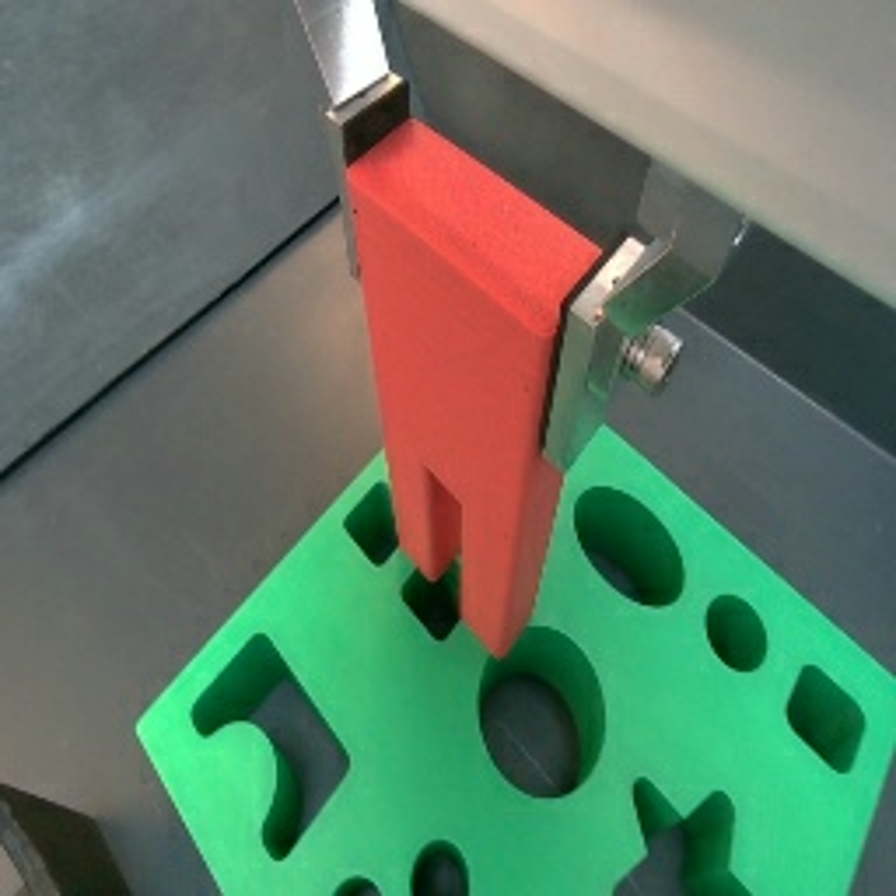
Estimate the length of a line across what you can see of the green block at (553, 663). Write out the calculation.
Actual span ≈ 28.9 cm
Edge pixels: (190, 663), (873, 663)
Apparent span = 873 − 190 = 683 px
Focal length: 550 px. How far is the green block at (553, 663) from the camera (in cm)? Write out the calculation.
Depth = focal length × actual span / apparent span = 550 × 28.9 / 683 = 23.3 cm
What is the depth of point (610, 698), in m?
0.223
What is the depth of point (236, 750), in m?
0.215
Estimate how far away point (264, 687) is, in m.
0.263
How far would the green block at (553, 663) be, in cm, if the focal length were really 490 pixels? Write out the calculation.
Depth = focal length × actual span / apparent span = 490 × 28.9 / 683 = 20.7 cm
